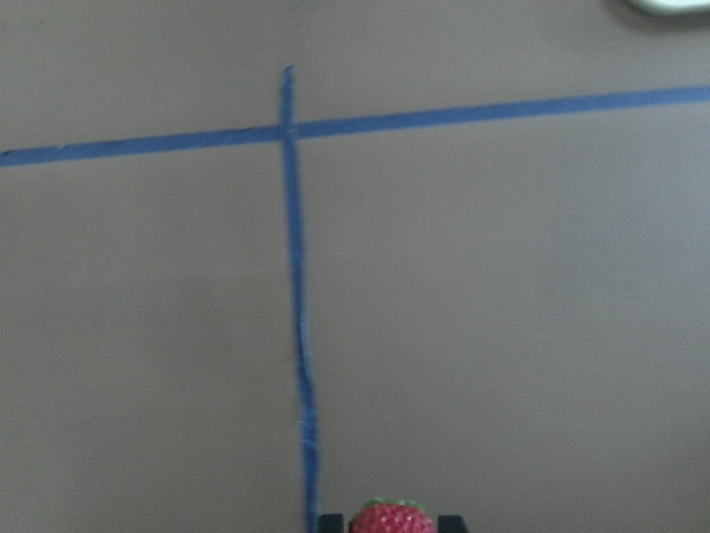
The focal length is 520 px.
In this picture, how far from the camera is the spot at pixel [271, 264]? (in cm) approx. 30.4cm
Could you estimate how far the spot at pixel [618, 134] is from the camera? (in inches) approx. 12.5in
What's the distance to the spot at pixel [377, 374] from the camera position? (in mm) approx. 300mm
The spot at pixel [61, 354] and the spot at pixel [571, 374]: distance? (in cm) approx. 29.6cm
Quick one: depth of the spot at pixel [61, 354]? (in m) approx. 0.295m
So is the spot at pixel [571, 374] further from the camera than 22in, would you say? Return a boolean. false
